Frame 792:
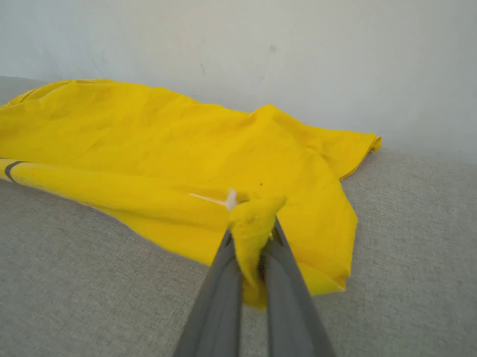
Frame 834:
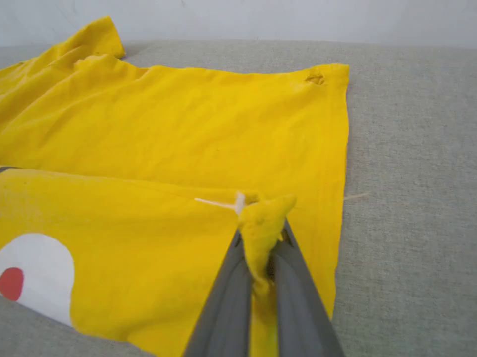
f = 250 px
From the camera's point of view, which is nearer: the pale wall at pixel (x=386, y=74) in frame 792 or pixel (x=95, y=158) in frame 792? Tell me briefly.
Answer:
It looks like pixel (x=95, y=158) in frame 792 is nearer.
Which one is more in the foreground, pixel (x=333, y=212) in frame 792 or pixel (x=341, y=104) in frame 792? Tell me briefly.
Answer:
That would be pixel (x=333, y=212) in frame 792.
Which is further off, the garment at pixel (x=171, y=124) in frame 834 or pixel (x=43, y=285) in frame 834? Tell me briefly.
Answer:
the garment at pixel (x=171, y=124) in frame 834
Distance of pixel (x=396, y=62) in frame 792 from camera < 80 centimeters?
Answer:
yes
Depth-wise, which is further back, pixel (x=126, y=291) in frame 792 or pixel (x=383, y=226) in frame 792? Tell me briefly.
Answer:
It would be pixel (x=383, y=226) in frame 792.
